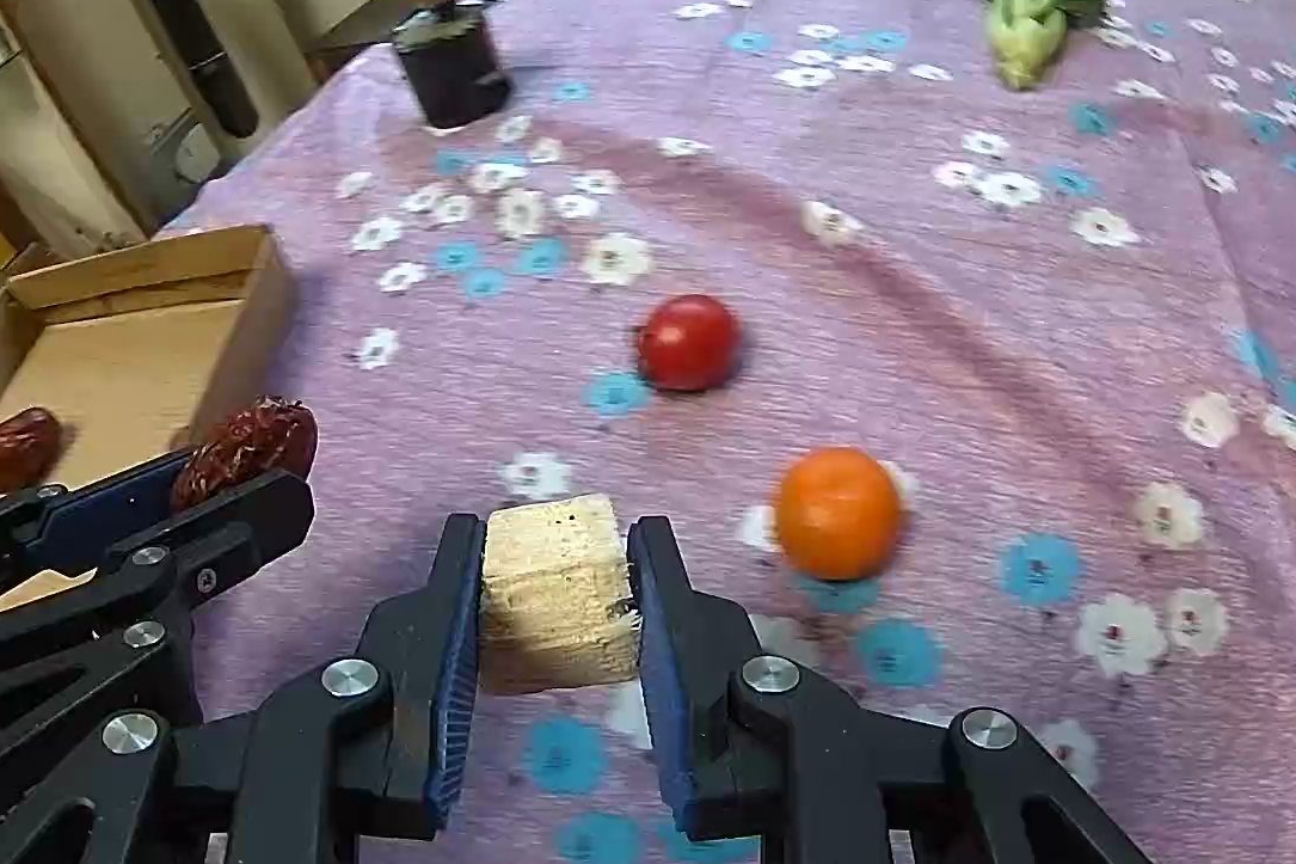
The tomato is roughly 0.033 m across.
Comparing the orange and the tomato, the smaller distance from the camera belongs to the orange.
